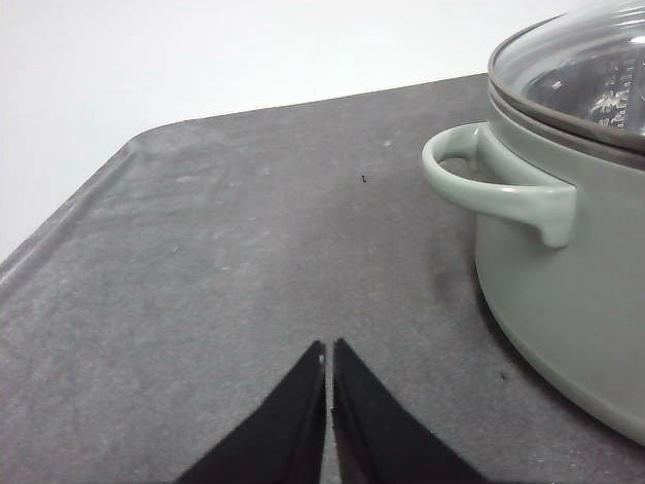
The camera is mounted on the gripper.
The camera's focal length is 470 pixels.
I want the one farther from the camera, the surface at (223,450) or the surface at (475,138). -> surface at (475,138)
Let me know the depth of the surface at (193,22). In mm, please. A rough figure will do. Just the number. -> 669
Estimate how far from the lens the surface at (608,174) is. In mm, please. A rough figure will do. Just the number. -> 146
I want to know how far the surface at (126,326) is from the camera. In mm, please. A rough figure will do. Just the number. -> 345
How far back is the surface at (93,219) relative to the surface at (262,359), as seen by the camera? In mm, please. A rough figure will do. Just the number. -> 215
